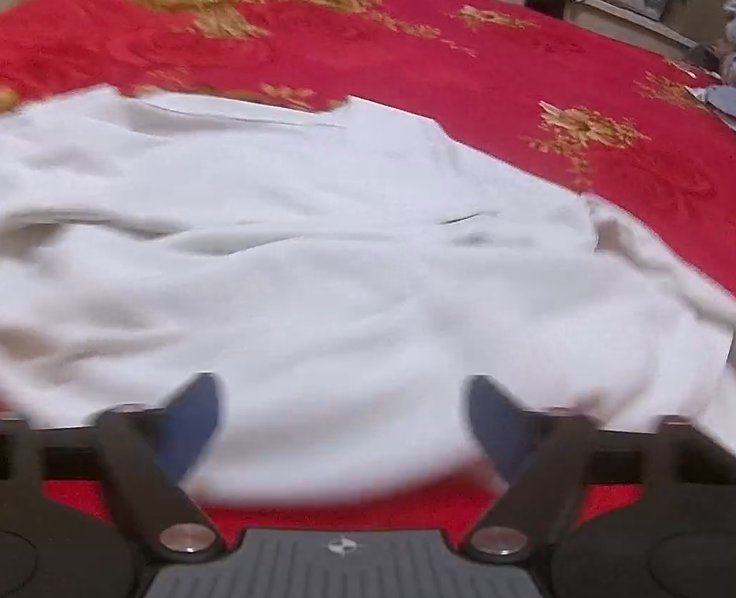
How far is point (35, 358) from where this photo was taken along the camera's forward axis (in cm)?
23.2

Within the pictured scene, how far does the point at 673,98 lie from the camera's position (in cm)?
102.5

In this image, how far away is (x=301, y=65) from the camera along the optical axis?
0.632m

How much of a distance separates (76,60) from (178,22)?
0.688 ft

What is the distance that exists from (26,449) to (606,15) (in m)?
2.206

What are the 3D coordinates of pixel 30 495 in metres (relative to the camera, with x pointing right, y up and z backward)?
(-0.049, -0.030, -0.062)

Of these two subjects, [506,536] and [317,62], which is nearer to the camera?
[506,536]

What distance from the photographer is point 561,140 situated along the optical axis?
638mm

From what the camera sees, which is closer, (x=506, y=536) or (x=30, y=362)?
(x=506, y=536)

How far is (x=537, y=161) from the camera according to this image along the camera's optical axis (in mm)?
569

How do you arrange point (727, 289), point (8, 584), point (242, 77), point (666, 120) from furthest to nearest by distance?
point (666, 120), point (242, 77), point (727, 289), point (8, 584)

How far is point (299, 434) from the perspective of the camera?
0.710 ft

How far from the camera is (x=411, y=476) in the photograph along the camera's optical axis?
0.710 ft

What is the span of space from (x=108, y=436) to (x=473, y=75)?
30.86 inches

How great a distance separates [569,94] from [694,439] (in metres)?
0.860

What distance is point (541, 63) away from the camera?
2.989ft

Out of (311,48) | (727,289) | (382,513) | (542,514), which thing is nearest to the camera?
(542,514)

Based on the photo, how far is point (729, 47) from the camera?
44.64 inches

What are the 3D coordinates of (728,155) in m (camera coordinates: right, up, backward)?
(0.711, 0.264, -0.836)

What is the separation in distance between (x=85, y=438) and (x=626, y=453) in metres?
0.099

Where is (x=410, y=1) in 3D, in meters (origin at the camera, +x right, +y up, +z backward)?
(0.099, 0.651, -1.036)

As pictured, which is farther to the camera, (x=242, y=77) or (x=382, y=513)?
(x=242, y=77)

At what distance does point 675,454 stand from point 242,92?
1.835ft
